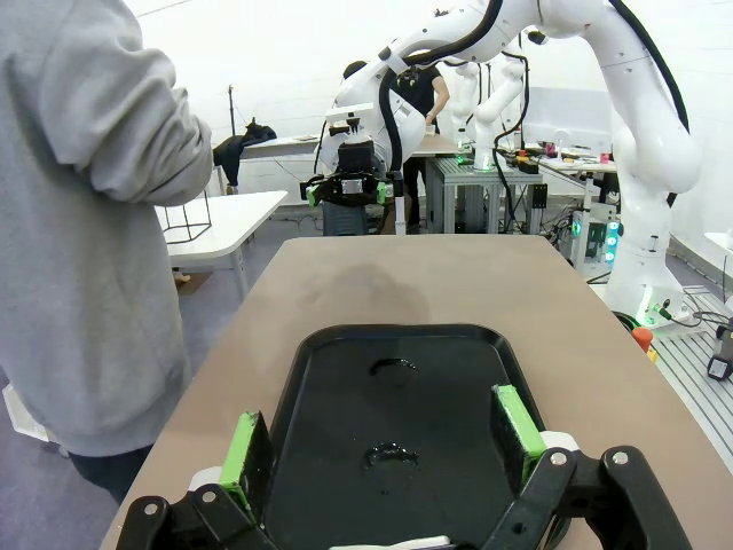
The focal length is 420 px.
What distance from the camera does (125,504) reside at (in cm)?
30.6

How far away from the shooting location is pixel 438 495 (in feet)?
1.055

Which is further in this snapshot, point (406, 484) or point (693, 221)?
point (693, 221)

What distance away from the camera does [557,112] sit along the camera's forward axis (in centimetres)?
208.7

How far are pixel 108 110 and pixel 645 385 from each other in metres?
0.655

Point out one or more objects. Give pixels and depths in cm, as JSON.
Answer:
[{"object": "black tray", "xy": [435, 401], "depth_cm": 43.1}]

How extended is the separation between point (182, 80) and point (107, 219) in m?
4.018

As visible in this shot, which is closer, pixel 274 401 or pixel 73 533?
pixel 274 401

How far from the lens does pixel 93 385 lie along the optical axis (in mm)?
396

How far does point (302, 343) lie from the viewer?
20.48 inches

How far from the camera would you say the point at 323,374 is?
0.485m

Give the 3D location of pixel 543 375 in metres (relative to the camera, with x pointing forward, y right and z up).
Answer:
(0.458, 0.209, -0.111)

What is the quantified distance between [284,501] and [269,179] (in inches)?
154.46

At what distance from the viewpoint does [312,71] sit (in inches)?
137.11

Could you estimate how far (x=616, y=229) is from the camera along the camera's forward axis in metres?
2.434

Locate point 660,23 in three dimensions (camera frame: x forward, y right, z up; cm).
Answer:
(231.0, 241.1, 213.5)

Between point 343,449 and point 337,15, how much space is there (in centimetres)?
384.8

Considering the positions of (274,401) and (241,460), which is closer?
(241,460)
